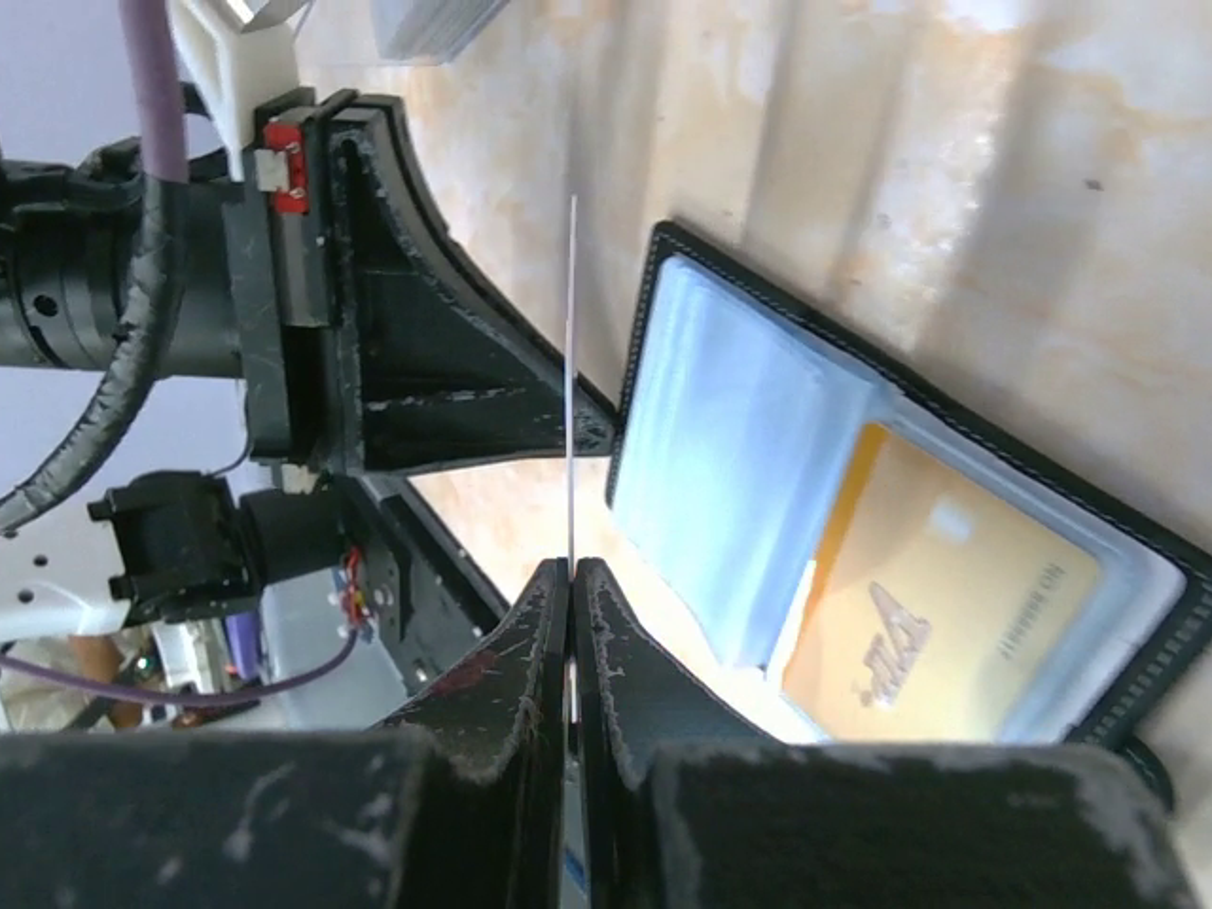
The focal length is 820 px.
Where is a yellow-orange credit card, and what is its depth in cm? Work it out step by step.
Location: (949, 588)
Endpoints: (815, 554), (1027, 686)
Span in pixels = sqrt((1027 - 815)**2 + (686 - 554)**2) = 250 px
Actual span ~ 5.2 cm
Distance from the camera = focal length * actual span / span in pixels = 820 * 5.2 / 250 = 17.1 cm
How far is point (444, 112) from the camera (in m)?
0.33
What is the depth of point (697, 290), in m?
0.21
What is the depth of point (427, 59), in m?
0.33
